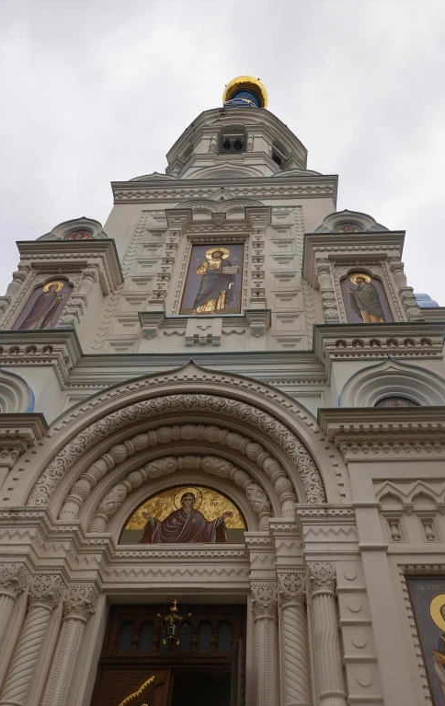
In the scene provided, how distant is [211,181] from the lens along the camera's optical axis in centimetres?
1492

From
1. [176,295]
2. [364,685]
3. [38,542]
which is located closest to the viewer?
[364,685]

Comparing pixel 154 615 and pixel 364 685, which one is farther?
pixel 154 615

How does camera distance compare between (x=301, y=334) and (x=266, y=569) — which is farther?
(x=301, y=334)

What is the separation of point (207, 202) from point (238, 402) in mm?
6521

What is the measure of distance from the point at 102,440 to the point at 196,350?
225cm

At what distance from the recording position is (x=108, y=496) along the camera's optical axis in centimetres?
844

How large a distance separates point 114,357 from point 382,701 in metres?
6.12

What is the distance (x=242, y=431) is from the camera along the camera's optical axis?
862 centimetres

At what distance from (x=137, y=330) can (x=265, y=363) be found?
2.65 metres

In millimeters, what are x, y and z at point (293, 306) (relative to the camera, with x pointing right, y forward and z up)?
(1307, 10948, 861)

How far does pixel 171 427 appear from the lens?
8932mm

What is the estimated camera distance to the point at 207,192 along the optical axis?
1461cm

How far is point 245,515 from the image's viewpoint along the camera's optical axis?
8326mm

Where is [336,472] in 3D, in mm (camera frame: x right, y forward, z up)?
(1424, 7469, -1498)

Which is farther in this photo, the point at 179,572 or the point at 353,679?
the point at 179,572

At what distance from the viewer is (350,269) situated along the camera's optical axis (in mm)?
10989

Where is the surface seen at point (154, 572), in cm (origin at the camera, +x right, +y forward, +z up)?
(-87, 764, -282)

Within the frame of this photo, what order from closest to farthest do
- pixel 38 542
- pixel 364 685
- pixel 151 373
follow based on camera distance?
1. pixel 364 685
2. pixel 38 542
3. pixel 151 373

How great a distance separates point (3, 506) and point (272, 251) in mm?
7462

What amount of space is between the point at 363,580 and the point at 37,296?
761 cm

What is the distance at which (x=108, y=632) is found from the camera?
7505mm

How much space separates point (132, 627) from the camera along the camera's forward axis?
7.63m
